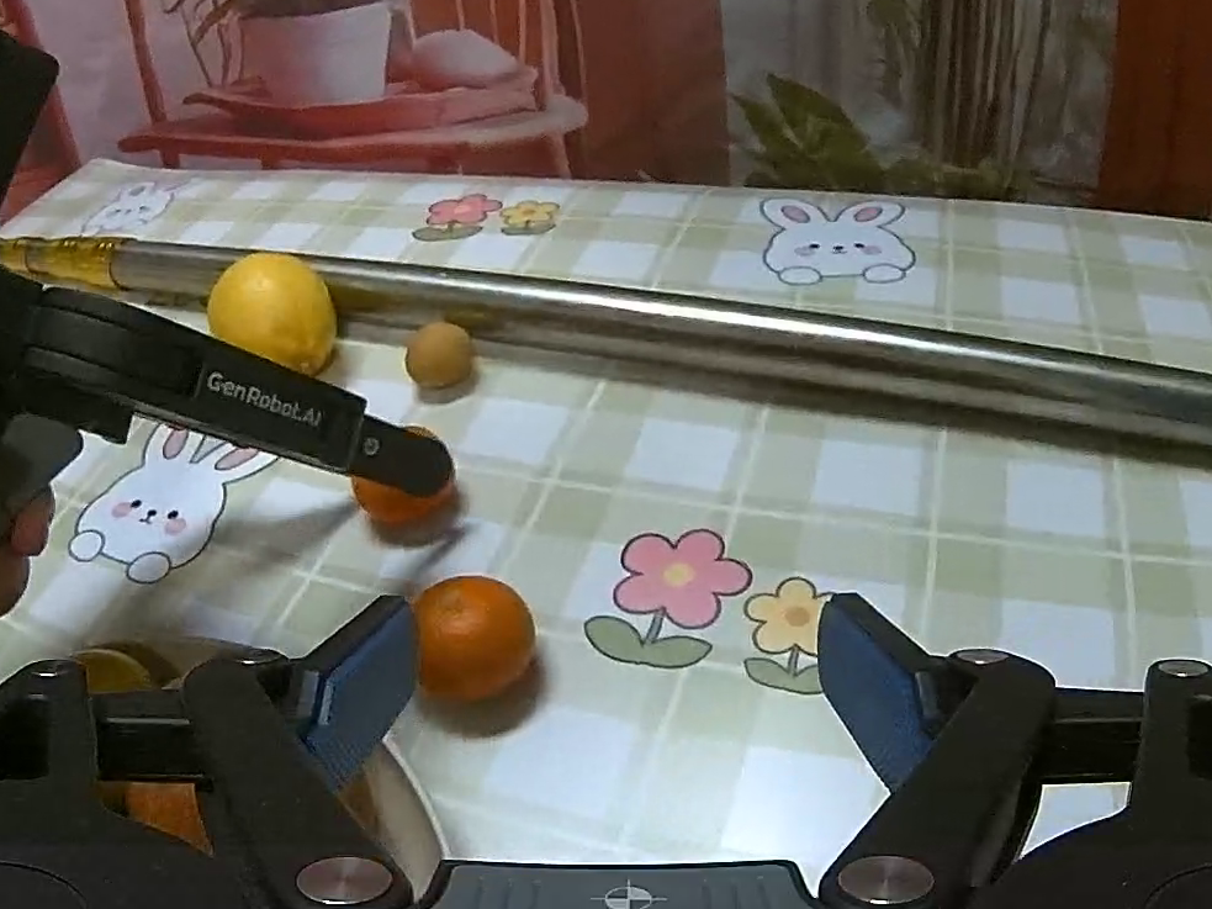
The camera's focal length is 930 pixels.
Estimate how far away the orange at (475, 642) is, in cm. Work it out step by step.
Actual size ~ 3.4 cm
Opposite edges: (470, 576), (481, 698)
Apparent size = sqrt((481 - 470)**2 + (698 - 576)**2) = 122 px
Distance from the camera = focal length * actual size / apparent size = 930 * 3.4 / 122 = 25.9 cm
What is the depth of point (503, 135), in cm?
71.1
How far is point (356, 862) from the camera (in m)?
0.061
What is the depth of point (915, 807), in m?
0.066
